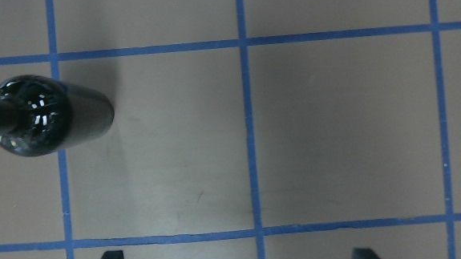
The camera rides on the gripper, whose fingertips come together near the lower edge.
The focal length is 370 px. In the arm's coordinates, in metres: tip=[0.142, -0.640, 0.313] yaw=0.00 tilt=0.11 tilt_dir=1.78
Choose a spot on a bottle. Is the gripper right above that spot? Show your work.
Bottle: pixel (34, 115)
Going straight down, the gripper lands at: (222, 169)
Offset right in the image ≈ -0.150 m
Offset up in the image ≈ 0.066 m
Image right, in the arm's axes = (cos(yaw), sin(yaw)) = (cos(0.00), sin(0.00)) = (1.000, 0.000)
Image up, in the arm's axes = (-sin(yaw), cos(yaw)) = (0.000, 1.000)
Move = offset right × image right + offset up × image up = -0.150 × (1.000, 0.000) + 0.066 × (0.000, 1.000) = (-0.150, 0.066) m
Target = tip + move = (0.142, -0.640) + (-0.150, 0.066) = (-0.008, -0.574) m
Length of the move = √((-0.150)² + 0.066²) = 0.164 m
Lined up (within 0.02 m)? 0.164 ≥ 0.02, so no
